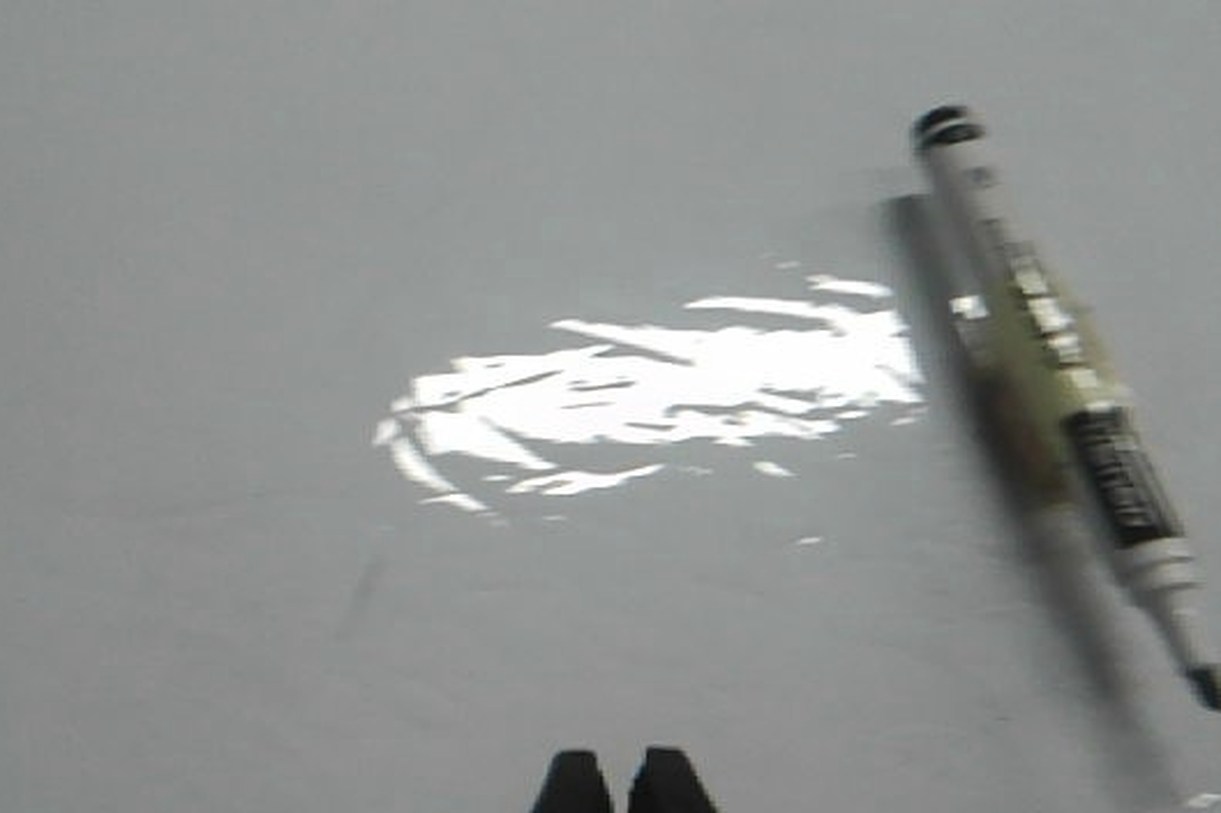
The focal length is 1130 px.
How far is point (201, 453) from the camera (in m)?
0.22
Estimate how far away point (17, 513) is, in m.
0.21
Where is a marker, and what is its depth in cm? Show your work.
Pixel: (1039, 340)
Opposite edges: (1041, 431), (1122, 386)
Size in pixels = sqrt((1122 - 1041)**2 + (431 - 386)**2) = 93 px
Actual size ~ 2.0 cm
Distance from the camera = focal length * actual size / size in pixels = 1130 * 2.0 / 93 = 24.3 cm
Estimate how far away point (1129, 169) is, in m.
0.29
